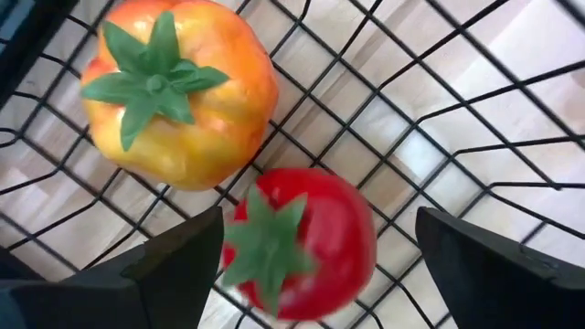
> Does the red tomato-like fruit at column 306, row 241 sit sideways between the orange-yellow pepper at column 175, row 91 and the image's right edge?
Yes.
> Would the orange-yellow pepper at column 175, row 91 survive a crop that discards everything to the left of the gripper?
No.
